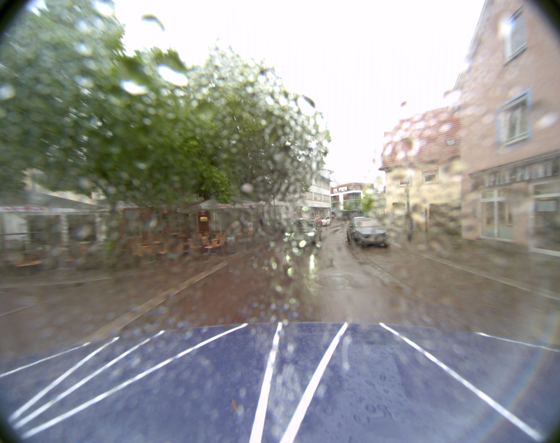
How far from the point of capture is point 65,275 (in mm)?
6672

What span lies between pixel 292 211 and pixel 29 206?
2657cm

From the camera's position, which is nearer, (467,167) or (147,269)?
(147,269)

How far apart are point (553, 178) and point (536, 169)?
461mm

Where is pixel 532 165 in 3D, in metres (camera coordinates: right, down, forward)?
(7.88, -1.83, 6.17)

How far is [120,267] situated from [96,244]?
7.30m

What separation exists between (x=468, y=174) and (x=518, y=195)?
8.29ft

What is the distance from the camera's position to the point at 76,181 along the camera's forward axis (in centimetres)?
755

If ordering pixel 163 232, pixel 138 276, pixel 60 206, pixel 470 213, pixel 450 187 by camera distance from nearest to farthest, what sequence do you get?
pixel 138 276, pixel 60 206, pixel 470 213, pixel 163 232, pixel 450 187

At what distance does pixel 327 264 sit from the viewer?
757 centimetres

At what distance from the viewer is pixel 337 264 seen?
7593 millimetres

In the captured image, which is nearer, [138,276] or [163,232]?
[138,276]

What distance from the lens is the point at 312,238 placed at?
11.3 m

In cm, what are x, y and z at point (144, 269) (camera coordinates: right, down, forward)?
(-499, 165, 717)

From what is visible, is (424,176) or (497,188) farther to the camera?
(424,176)

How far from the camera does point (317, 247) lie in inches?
461

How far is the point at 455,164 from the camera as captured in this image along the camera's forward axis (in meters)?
15.8

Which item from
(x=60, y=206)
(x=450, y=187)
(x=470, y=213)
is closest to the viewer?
(x=60, y=206)

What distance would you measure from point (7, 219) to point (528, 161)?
938 inches

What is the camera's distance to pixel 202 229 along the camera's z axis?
16.9 m

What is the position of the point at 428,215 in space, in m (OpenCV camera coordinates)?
(9.61, -0.55, 12.81)

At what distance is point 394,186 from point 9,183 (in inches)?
899

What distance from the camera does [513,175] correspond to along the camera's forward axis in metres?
6.53
